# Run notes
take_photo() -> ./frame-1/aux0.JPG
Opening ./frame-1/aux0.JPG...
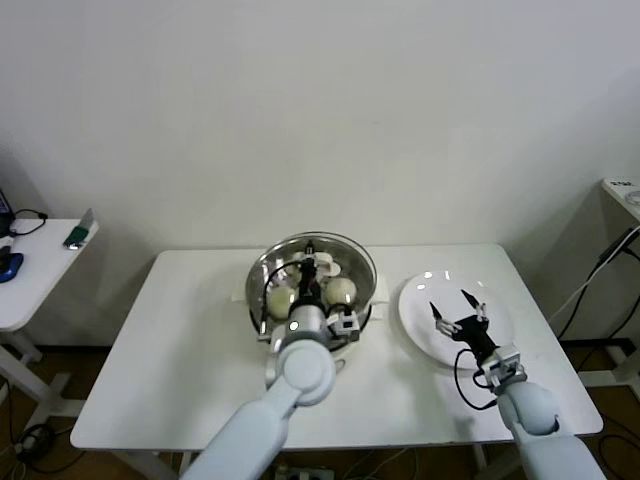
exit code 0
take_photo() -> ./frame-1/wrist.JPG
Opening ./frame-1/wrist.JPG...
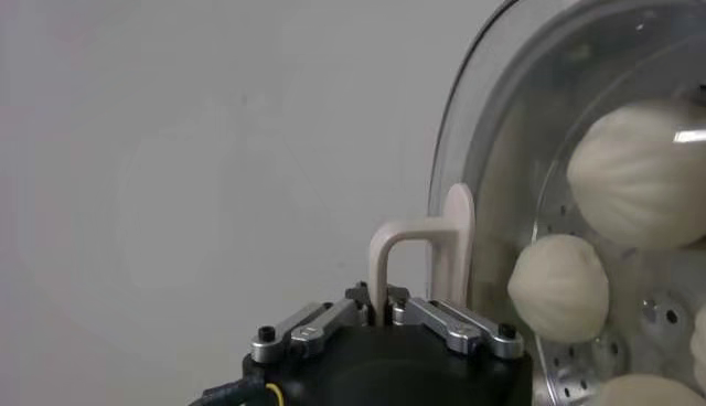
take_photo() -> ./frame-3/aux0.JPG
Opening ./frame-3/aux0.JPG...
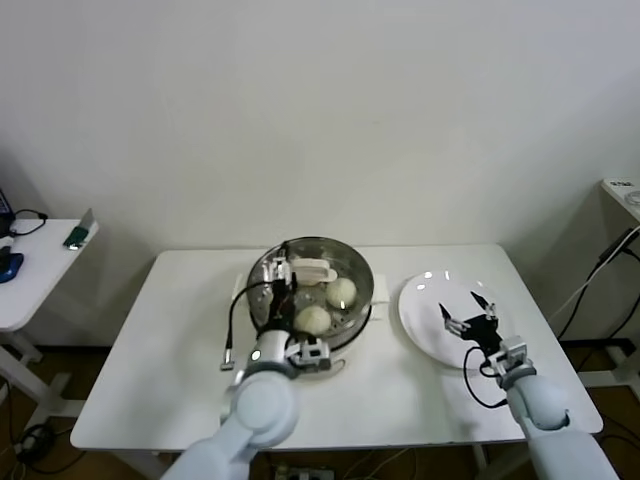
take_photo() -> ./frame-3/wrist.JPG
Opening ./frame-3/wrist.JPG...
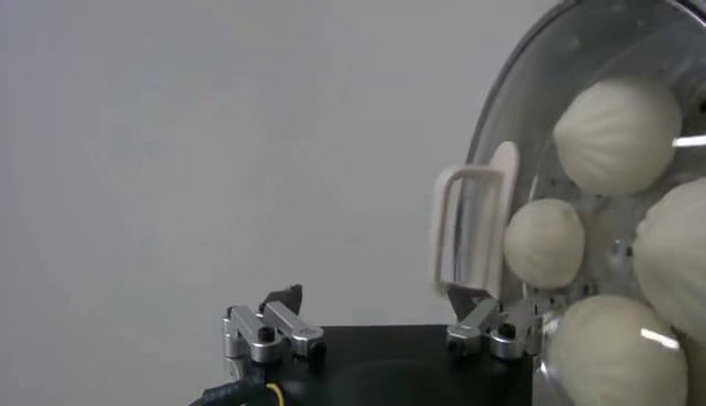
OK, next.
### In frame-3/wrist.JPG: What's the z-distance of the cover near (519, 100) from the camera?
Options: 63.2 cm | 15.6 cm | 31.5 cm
31.5 cm

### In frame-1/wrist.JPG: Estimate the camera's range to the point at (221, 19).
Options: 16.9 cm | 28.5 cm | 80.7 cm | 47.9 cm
47.9 cm

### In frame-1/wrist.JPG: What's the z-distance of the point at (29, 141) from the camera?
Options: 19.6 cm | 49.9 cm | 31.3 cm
49.9 cm

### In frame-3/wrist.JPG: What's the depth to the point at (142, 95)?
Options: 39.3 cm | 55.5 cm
55.5 cm

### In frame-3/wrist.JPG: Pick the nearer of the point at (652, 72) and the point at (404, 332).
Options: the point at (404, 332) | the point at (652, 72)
the point at (404, 332)

